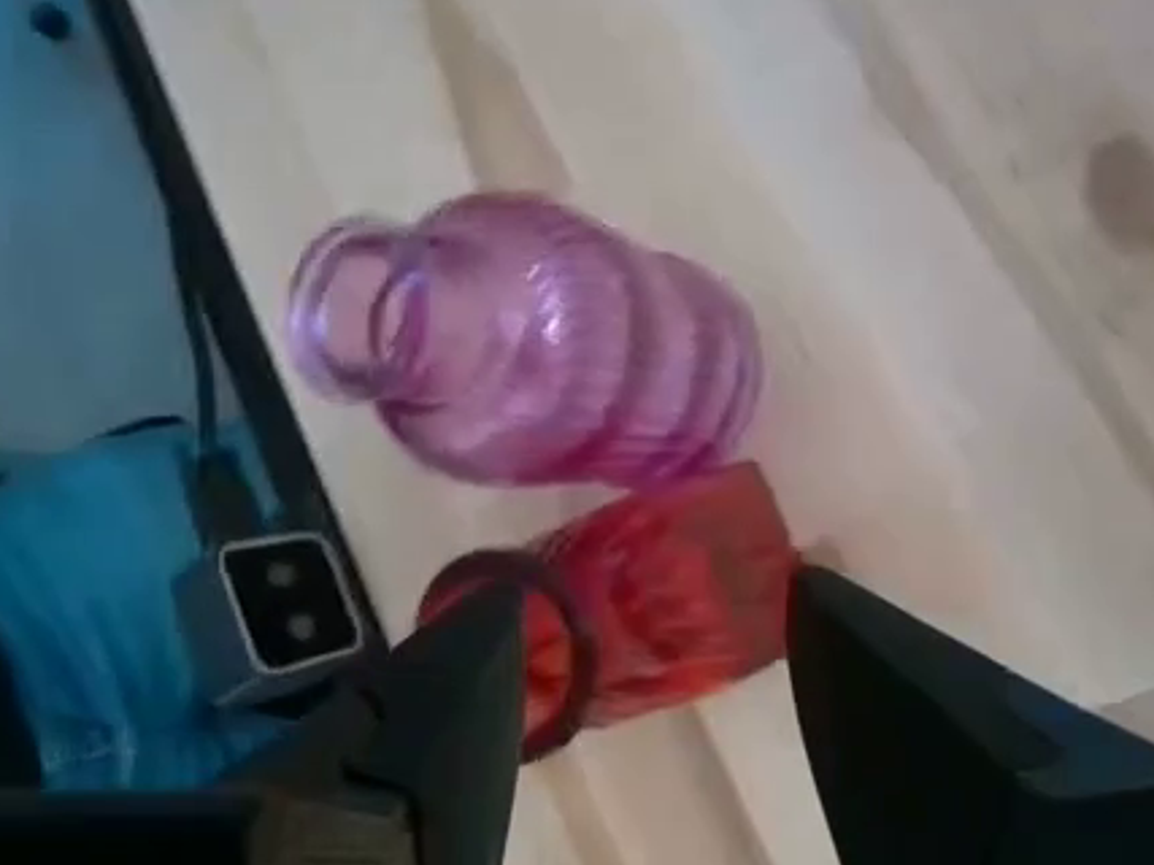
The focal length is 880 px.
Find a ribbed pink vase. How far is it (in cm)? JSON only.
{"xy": [544, 347], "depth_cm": 16.2}
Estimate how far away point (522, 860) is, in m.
0.279
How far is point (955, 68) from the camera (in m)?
0.218
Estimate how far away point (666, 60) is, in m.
0.254
